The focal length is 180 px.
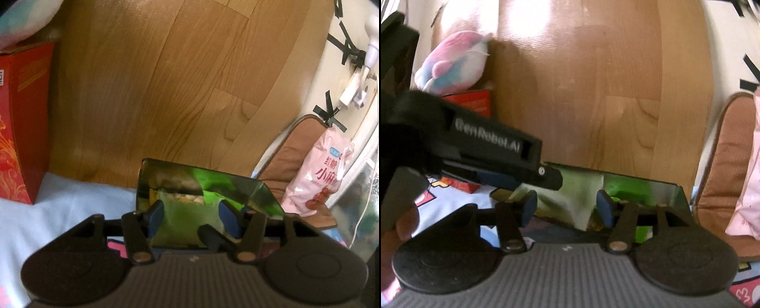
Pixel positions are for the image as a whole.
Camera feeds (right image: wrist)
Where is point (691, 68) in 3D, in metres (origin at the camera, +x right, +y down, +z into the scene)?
(0.189, -0.128, 0.194)

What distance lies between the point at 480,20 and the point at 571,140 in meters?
0.39

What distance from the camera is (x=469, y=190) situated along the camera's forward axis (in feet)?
0.98

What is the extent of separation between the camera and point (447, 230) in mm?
55

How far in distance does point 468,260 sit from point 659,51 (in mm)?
302

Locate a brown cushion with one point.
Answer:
(727,166)

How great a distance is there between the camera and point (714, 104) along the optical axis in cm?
20.1

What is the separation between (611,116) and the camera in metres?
0.28

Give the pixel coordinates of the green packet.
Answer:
(577, 199)

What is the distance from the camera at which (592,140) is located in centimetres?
30.3

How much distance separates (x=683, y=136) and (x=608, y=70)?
160 mm

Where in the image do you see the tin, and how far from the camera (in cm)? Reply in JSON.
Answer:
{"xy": [665, 192], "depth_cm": 20.2}

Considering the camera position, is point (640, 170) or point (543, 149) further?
point (543, 149)

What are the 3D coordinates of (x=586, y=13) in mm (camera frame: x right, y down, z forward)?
(32, -234, 227)

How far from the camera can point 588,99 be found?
0.28 metres

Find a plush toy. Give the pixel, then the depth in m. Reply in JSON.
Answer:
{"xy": [454, 64], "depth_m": 0.231}

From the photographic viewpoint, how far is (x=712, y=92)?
192 mm

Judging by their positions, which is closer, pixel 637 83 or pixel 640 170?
pixel 637 83

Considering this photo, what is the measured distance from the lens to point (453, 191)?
0.972 ft

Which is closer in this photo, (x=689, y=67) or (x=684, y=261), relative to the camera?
(x=684, y=261)

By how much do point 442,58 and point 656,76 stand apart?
36.3 centimetres
